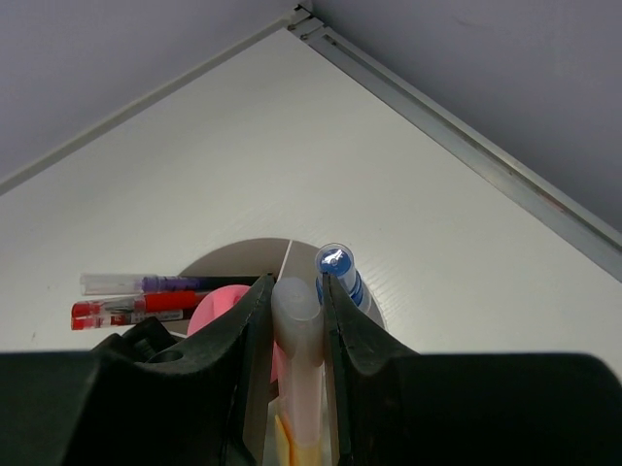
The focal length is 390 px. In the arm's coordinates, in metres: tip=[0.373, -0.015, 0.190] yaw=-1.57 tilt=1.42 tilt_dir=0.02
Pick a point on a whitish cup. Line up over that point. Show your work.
Whitish cup: pixel (243, 254)
Going straight down, the gripper lands at: (299, 285)
Gap right in the image ≈ -0.051 m
Gap up in the image ≈ 0.056 m
Image right, in the arm's axes = (cos(yaw), sin(yaw)) = (cos(-1.57), sin(-1.57)) = (0.001, -1.000)
Image up, in the arm's axes = (-sin(yaw), cos(yaw)) = (1.000, 0.001)
Move = gap right · image right + gap up · image up = -0.051 · (0.001, -1.000) + 0.056 · (1.000, 0.001) = (0.056, 0.051) m
Target = tip + move = (0.373, -0.015) + (0.056, 0.051) = (0.429, 0.036) m
Length of the move = √(0.056² + 0.051²) = 0.076 m
Lined up already (within 0.02 m)? 0.076 ≥ 0.02, so no
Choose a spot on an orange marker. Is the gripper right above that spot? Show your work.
Orange marker: pixel (297, 335)
Going straight down, the gripper lands at: (299, 285)
Gap right in the image ≈ 0.002 m
Gap up in the image ≈ -0.023 m
Image right, in the arm's axes = (cos(yaw), sin(yaw)) = (cos(-1.57), sin(-1.57)) = (0.001, -1.000)
Image up, in the arm's axes = (-sin(yaw), cos(yaw)) = (1.000, 0.001)
Move = gap right · image right + gap up · image up = 0.002 · (0.001, -1.000) + (-0.023) · (1.000, 0.001) = (-0.023, -0.002) m
Target = tip + move = (0.373, -0.015) + (-0.023, -0.002) = (0.350, -0.017) m
Length of the move = √((-0.023)² + (-0.002)²) = 0.023 m
Lined up (within 0.02 m)? 0.023 ≥ 0.02, so no
